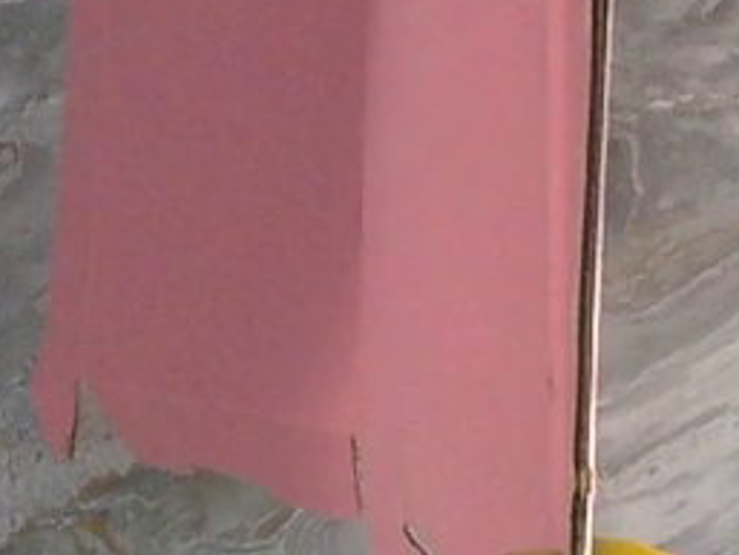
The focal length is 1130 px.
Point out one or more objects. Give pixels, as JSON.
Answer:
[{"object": "paper box", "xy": [337, 47]}]

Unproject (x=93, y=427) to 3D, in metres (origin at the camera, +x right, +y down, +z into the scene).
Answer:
(-0.082, 0.044, 0.362)

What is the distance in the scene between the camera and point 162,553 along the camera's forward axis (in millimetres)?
349

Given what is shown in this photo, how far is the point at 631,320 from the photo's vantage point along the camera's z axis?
1.083 ft

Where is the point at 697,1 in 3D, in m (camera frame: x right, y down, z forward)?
(0.104, -0.088, 0.346)

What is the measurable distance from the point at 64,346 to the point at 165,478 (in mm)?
53

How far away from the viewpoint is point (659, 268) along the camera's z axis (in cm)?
33.2

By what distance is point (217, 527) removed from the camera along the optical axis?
0.347 metres

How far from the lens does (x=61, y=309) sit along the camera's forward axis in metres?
0.367

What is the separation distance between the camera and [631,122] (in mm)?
343

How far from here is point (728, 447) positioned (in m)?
0.318

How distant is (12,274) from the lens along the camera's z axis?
37.9 centimetres
